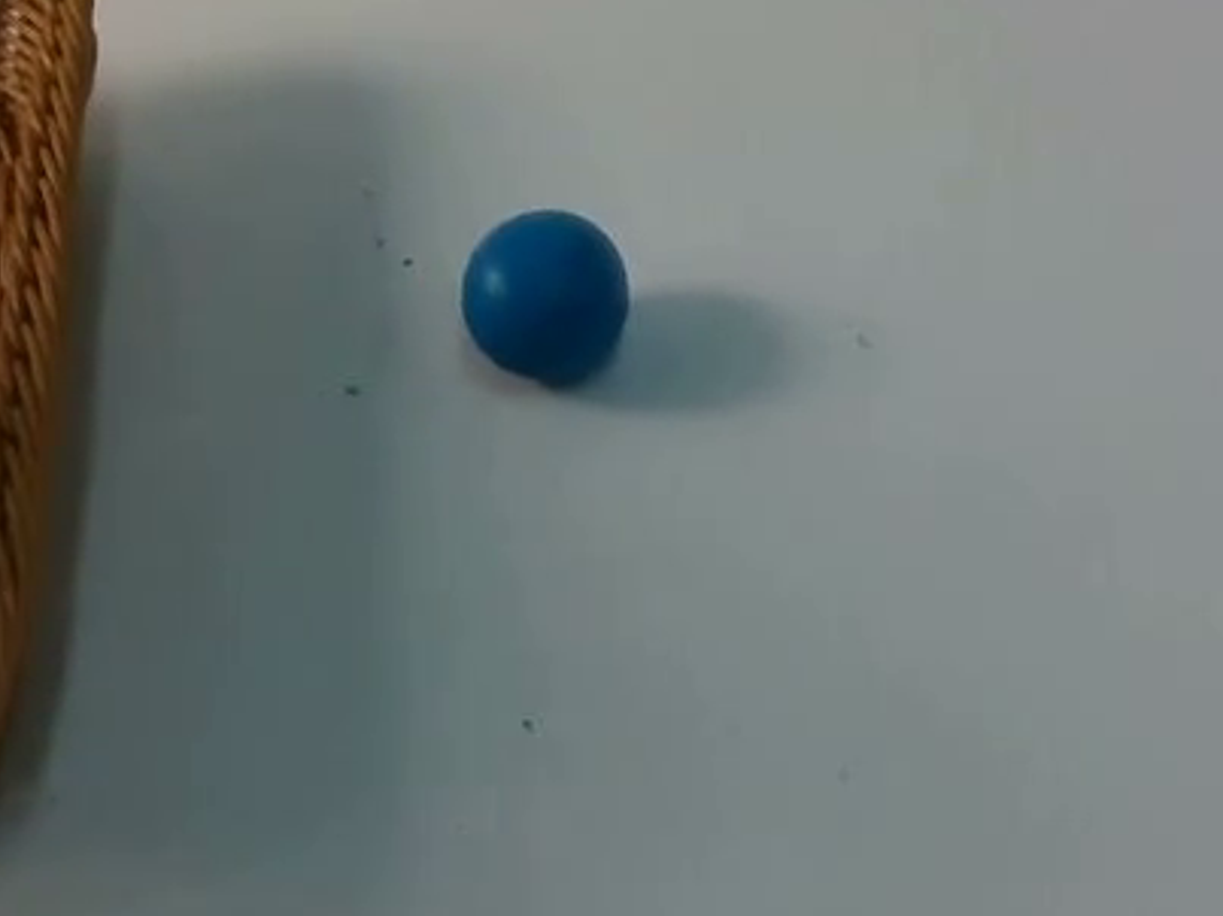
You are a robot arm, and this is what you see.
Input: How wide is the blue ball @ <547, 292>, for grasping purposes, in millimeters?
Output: It measures about 42 millimeters.
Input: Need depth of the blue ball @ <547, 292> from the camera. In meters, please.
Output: 0.460 meters or so.
